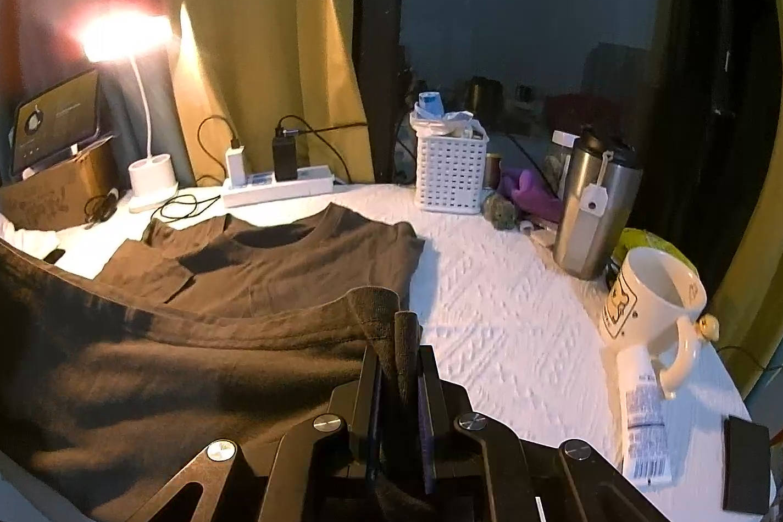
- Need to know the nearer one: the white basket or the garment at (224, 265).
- the garment
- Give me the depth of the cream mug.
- 23.0 centimeters
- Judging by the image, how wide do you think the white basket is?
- 9.5 centimeters
